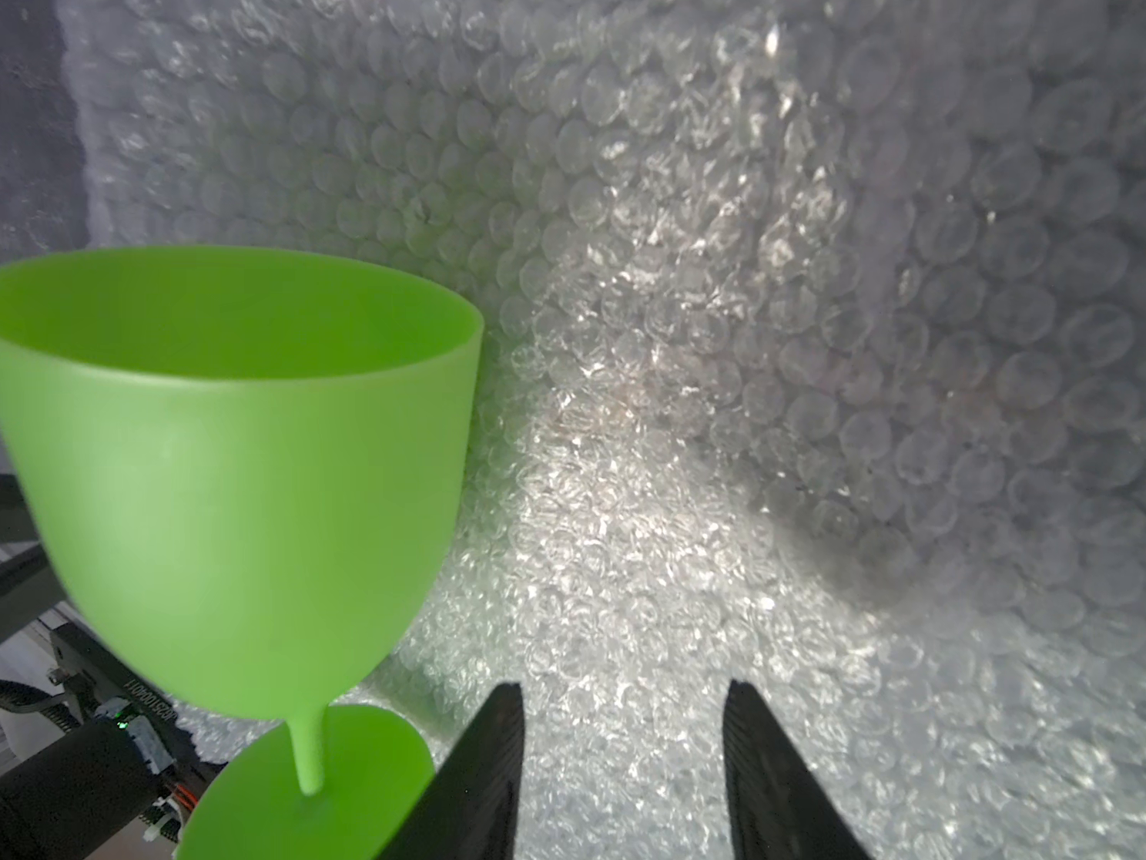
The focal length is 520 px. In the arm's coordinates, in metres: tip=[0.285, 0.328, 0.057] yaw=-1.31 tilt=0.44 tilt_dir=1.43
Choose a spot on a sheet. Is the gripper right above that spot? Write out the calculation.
Sheet: at (836, 293)
Spot straight below the gripper: (693, 579)
Gap right in the picture ≈ 0.027 m
Gap up in the picture ≈ 0.069 m
Picture right, in the arm's axes = (cos(yaw), sin(yaw)) = (cos(-1.31), sin(-1.31)) = (0.258, -0.966)
Picture up, in the arm's axes = (-sin(yaw), cos(yaw)) = (0.966, 0.258)
Move = gap right × picture right + gap up × picture up = 0.027 × (0.258, -0.966) + 0.069 × (0.966, 0.258) = (0.074, -0.008) m
Goal = tip + move = (0.285, 0.328) + (0.074, -0.008) = (0.359, 0.320) m
Length of the move = √(0.074² + (-0.008)²) = 0.074 m
Lined up (within 0.02 m)? 0.074 ≥ 0.02, so no
